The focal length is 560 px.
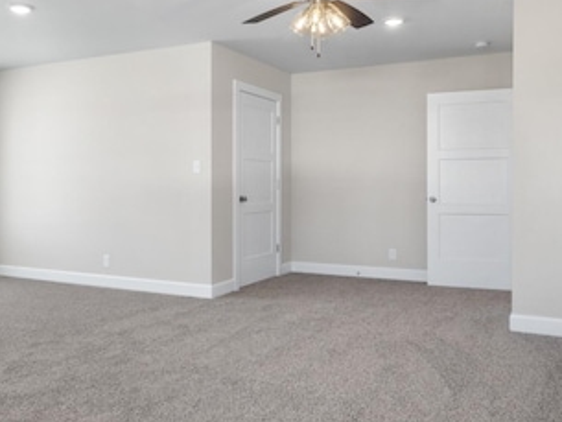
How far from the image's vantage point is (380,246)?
6369 mm

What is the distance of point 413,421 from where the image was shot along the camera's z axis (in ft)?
8.46

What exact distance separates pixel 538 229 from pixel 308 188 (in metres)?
3.11

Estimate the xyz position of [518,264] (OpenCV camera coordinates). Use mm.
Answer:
(1693, 375, 4076)

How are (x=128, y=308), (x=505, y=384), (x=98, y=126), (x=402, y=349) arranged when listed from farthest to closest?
(x=98, y=126) → (x=128, y=308) → (x=402, y=349) → (x=505, y=384)

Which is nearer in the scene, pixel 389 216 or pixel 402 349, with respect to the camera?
pixel 402 349

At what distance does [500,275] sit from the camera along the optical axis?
5706 millimetres

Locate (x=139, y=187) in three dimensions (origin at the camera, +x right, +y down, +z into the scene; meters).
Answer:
(-1.45, -0.25, 5.58)

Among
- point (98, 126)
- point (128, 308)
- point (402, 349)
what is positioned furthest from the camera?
point (98, 126)

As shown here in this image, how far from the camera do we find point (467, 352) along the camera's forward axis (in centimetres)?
360

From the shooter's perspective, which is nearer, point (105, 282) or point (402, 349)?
point (402, 349)

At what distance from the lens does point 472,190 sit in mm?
5777

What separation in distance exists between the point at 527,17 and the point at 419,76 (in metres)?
2.15

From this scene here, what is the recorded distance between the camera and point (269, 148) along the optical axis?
20.6 ft

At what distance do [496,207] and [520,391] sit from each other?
307cm

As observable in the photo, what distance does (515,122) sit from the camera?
4.03 metres

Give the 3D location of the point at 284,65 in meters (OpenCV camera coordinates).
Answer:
(0.03, -1.64, 6.16)

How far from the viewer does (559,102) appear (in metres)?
3.88

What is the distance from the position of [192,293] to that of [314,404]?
107 inches

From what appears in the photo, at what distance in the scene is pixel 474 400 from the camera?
282 cm

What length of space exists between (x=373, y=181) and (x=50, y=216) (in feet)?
12.0

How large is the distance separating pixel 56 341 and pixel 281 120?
12.0 ft

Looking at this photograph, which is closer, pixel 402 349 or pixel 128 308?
pixel 402 349
